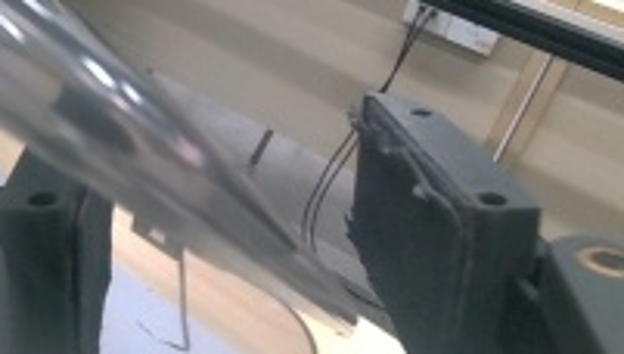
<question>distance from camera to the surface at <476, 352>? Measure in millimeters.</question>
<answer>~82 millimeters.</answer>
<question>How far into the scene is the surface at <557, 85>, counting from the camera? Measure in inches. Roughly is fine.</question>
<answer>~51 inches.</answer>
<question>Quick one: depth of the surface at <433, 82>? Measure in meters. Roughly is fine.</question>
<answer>~1.35 meters.</answer>
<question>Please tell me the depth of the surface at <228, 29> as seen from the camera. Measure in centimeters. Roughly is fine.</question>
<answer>~149 centimeters.</answer>
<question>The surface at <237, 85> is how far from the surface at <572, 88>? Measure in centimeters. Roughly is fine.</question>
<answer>~67 centimeters.</answer>
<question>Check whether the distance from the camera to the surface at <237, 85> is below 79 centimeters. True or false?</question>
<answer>False.</answer>
